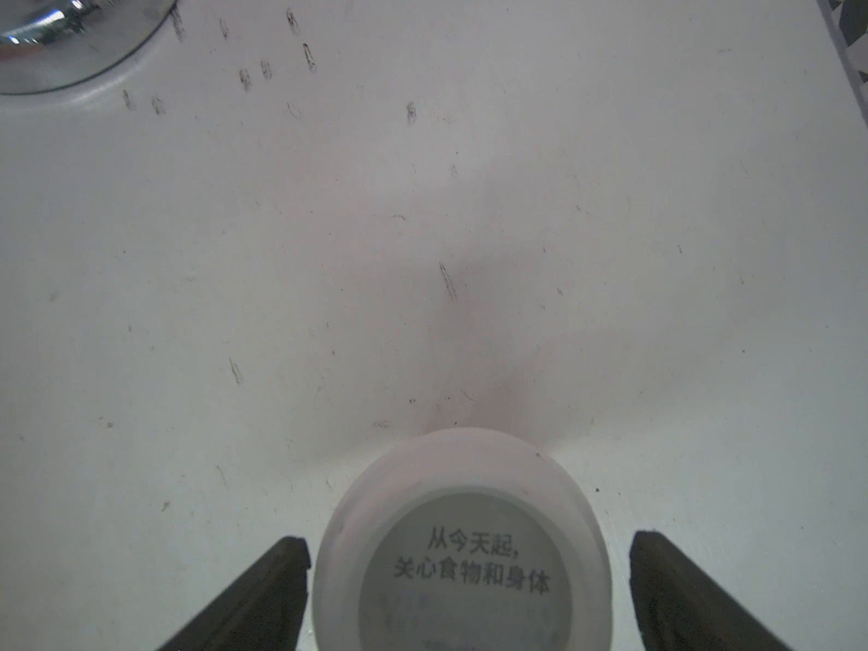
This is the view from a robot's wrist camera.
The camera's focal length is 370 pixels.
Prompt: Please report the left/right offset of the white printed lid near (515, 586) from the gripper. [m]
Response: Right: 0.012 meters

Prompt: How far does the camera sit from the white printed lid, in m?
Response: Around 0.084 meters

